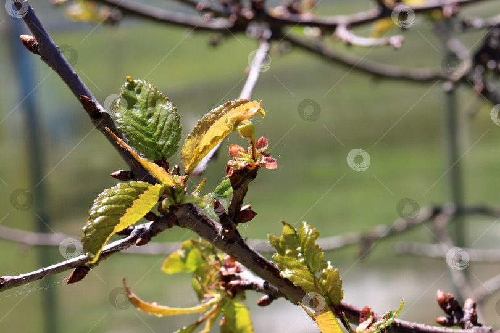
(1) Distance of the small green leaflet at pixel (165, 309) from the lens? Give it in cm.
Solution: 24.2 cm, roughly.
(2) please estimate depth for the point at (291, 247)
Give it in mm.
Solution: Its depth is about 229 mm.
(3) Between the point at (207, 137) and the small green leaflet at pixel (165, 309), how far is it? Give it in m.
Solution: Approximately 0.067 m.
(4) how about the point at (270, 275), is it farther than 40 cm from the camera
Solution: No
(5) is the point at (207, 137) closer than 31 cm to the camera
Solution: Yes
